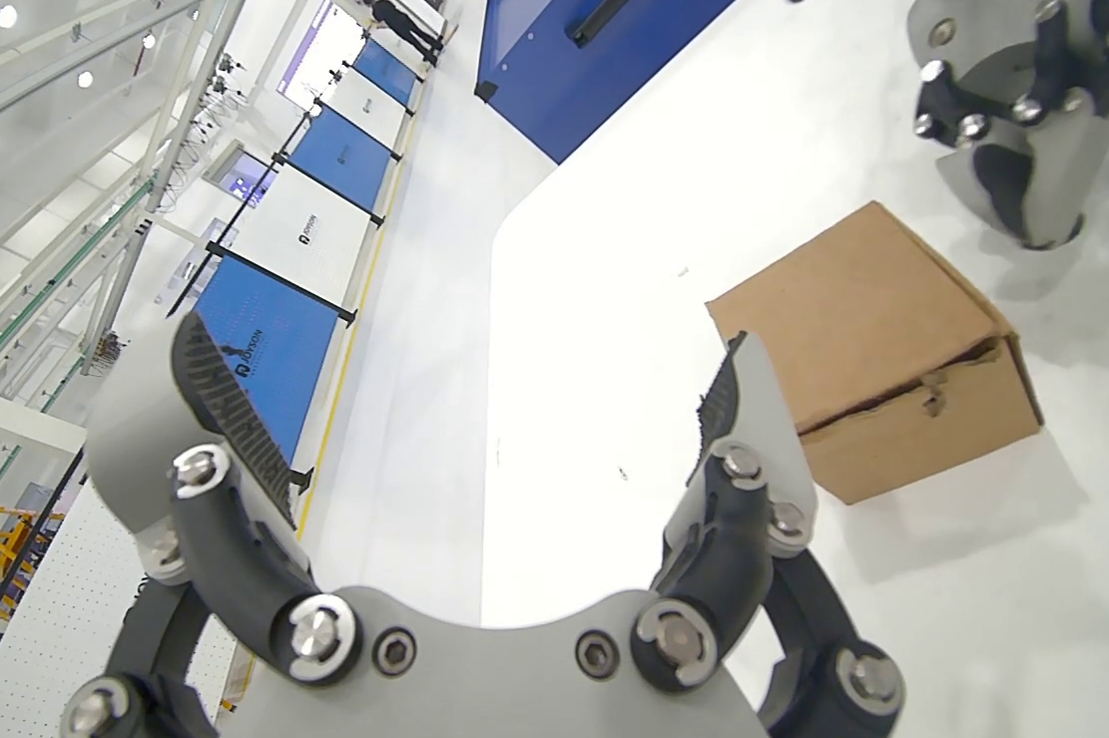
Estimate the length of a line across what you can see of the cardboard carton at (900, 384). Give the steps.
True span ≈ 10.9 cm
Edges: (810, 241), (952, 466)
Span in pixels = √((952 − 810)² + (466 − 241)²) = 266 px
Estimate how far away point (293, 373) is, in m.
3.283
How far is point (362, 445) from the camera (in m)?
2.542
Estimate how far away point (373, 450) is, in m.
2.406
